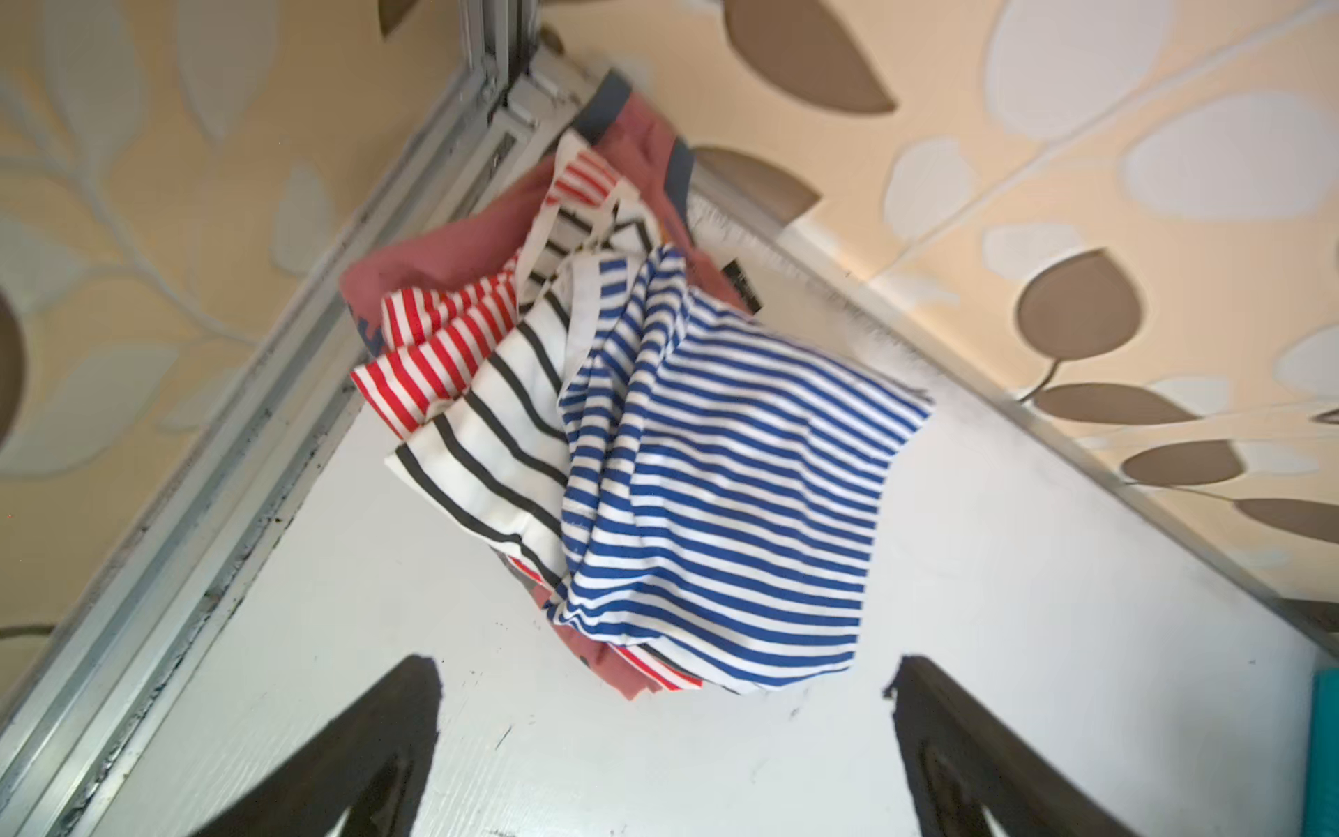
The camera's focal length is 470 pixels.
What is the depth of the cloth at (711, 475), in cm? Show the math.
Actual size ≈ 16.6 cm
Edge pixels: (656, 653), (758, 325)
Size in pixels = √((758 − 656)² + (653 − 325)²) = 343 px
Depth = focal length × actual size ÷ size in pixels = 470 × 16.6 ÷ 343 = 22.7 cm
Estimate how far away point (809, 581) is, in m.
0.25
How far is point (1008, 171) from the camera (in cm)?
27.0
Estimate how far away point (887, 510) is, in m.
0.36
